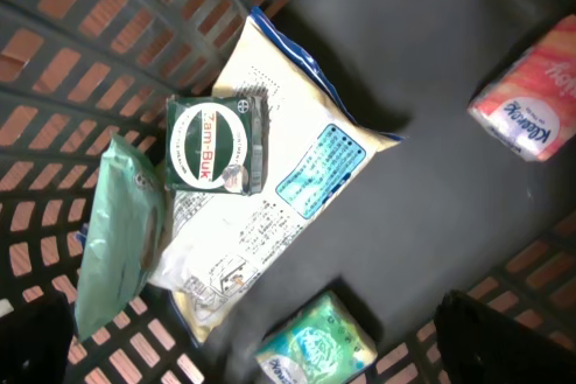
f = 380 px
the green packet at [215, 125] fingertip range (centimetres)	16.8
